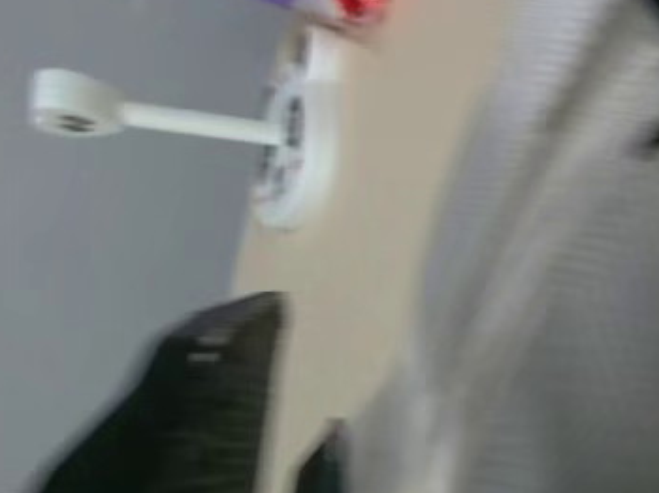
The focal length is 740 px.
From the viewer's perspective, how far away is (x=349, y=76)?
41.9 cm

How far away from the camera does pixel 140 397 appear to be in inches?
2.96

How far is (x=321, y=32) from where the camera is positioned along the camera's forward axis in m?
0.456

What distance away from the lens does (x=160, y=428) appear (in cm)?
7.2

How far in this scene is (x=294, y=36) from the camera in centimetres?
49.5

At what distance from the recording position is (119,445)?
0.229 feet

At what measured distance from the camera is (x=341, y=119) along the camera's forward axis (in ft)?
1.379

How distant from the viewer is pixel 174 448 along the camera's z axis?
0.233 feet

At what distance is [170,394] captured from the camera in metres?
0.076
